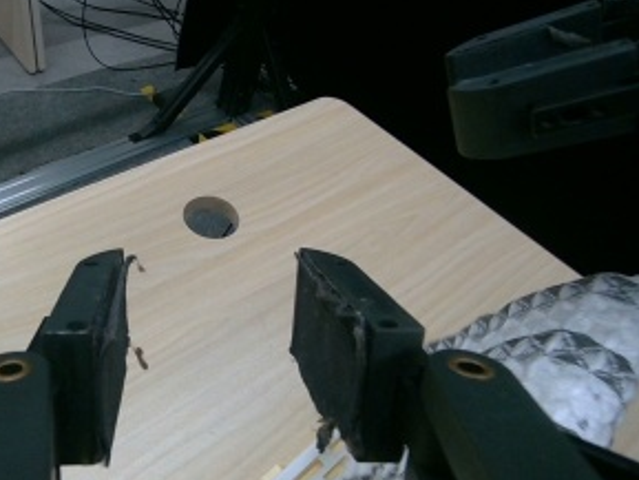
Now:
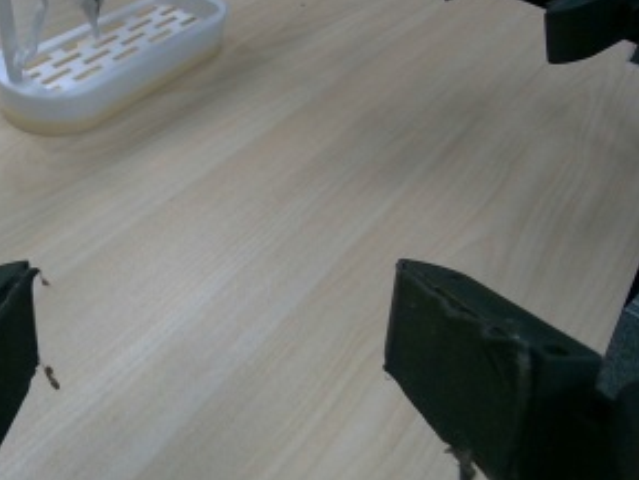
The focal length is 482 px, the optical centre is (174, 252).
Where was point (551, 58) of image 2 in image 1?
moved
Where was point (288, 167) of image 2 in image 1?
out of view
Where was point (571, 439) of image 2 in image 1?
on the gripper
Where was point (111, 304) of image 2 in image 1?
out of view
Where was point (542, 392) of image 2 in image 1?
on the gripper
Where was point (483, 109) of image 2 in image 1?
out of view
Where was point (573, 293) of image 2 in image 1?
out of view
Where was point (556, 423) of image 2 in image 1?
on the gripper
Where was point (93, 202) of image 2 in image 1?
out of view
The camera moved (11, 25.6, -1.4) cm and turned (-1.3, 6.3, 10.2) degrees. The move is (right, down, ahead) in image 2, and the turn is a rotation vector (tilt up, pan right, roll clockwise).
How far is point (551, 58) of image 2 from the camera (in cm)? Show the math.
In image 1: it moved, so can't triangulate
Depth: about 17.8 cm
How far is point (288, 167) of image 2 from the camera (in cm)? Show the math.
In image 1: out of view, so can't triangulate
Depth: about 25.9 cm
